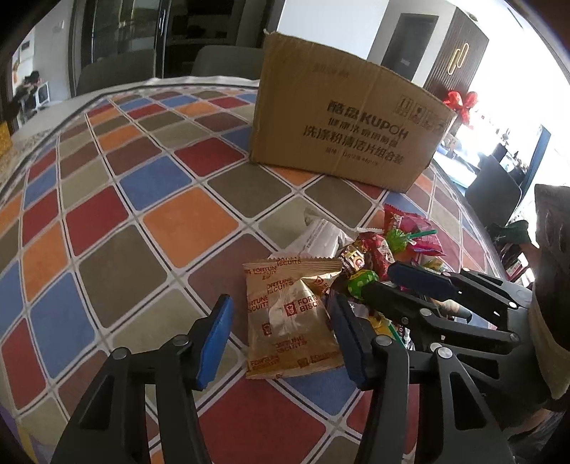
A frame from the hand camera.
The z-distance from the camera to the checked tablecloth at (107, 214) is 16 cm.
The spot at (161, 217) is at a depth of 17 cm.
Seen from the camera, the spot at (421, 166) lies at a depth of 23 cm.
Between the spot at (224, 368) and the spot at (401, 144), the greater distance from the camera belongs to the spot at (401, 144).
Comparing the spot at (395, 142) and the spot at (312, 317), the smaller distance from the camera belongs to the spot at (312, 317).
